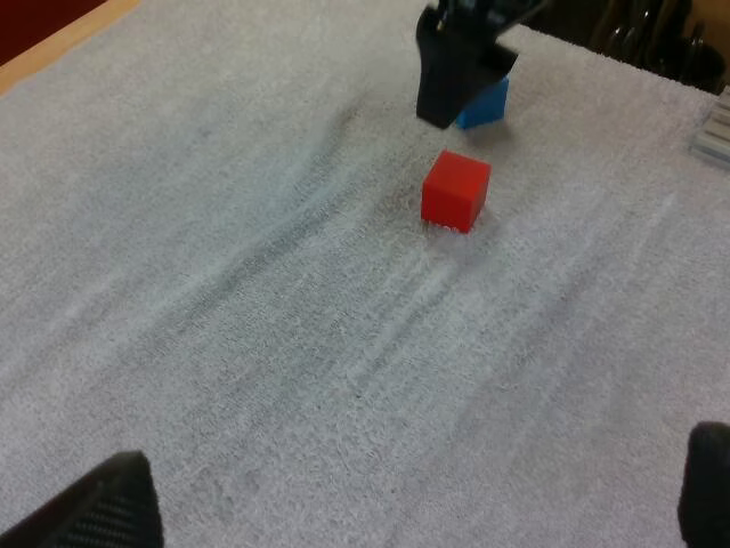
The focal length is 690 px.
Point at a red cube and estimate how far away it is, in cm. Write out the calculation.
Pixel: (455, 190)
Opposite edges: (443, 226), (465, 157)
Size in pixels = sqrt((465 - 443)**2 + (226 - 157)**2) = 72 px
True size ~ 5.2 cm
Distance from the camera = focal length * true size / size in pixels = 690 * 5.2 / 72 = 49.8 cm
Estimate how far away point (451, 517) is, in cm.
38.4
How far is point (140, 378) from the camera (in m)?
0.440
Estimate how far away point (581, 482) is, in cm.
39.4
